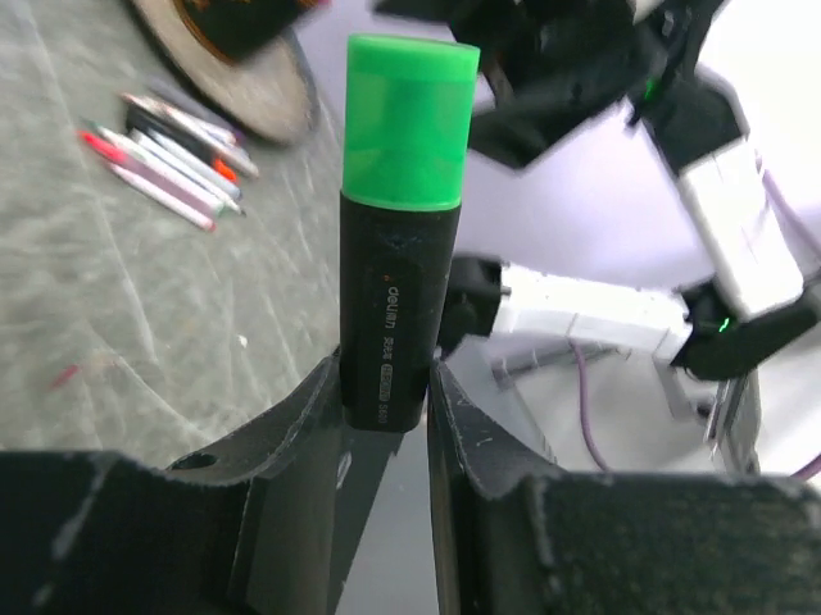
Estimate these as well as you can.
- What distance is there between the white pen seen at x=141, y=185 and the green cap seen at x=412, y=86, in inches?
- 13 inches.
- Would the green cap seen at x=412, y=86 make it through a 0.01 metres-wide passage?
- No.
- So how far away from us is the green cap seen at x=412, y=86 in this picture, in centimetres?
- 9 centimetres.
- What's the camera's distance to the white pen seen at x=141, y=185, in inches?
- 14 inches.
